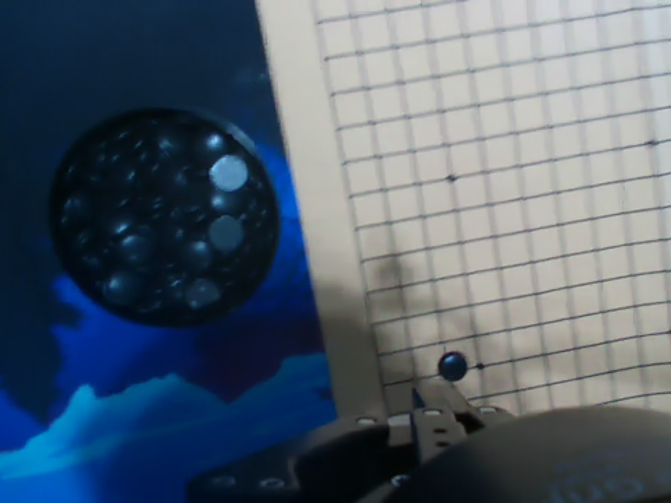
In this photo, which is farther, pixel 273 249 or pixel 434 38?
pixel 434 38

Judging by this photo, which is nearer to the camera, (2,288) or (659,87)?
(2,288)

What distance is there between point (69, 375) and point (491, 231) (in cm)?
29.9

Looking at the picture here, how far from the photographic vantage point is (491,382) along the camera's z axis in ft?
1.481

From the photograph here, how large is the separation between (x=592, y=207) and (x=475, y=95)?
0.114 meters

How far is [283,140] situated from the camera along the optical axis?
410mm

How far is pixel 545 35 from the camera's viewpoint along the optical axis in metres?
0.424

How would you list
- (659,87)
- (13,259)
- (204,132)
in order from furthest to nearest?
(659,87) → (13,259) → (204,132)

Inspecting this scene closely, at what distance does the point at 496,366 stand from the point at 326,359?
122 millimetres

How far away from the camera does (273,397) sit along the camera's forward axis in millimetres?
434

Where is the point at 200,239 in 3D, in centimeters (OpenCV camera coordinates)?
(-8.0, -0.7, 37.2)

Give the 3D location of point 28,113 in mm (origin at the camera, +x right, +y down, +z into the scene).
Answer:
(-188, -84, 388)

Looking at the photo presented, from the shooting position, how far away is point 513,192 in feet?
1.426

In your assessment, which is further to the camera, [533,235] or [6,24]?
[533,235]

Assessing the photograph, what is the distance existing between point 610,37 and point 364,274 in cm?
23.0

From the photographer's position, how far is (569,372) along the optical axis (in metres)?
0.458

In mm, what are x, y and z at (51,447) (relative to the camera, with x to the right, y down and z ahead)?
(-190, 131, 422)

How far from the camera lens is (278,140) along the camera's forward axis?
410 millimetres

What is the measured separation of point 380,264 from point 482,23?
172 mm

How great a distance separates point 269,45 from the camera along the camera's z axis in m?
0.402

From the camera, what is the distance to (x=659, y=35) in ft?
1.422

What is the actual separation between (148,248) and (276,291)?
9.2 cm

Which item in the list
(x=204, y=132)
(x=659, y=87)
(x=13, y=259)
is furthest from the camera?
(x=659, y=87)
